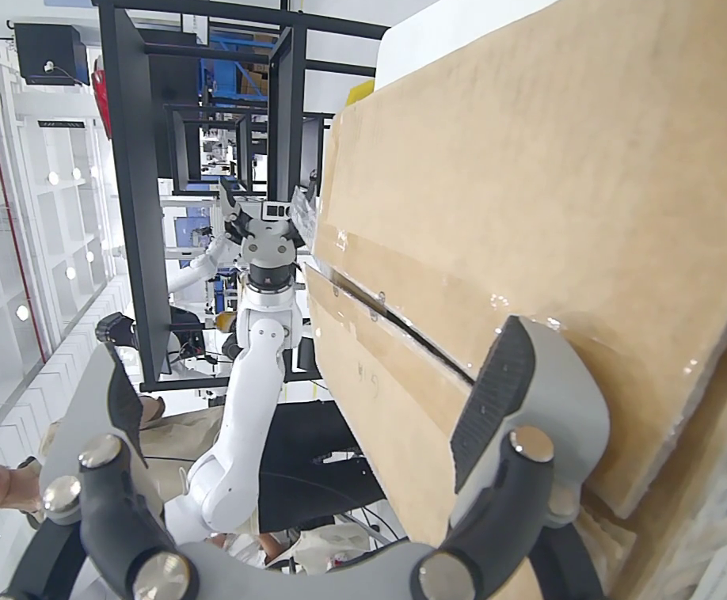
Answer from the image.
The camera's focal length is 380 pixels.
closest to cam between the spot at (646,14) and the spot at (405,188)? spot at (646,14)
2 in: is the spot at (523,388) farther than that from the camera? Yes
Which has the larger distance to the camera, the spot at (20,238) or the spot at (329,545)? spot at (20,238)
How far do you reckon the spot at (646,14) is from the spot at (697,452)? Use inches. 3.9
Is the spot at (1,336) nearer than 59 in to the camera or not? No
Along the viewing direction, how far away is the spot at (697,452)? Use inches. 3.3
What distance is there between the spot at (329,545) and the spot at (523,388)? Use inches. 60.9
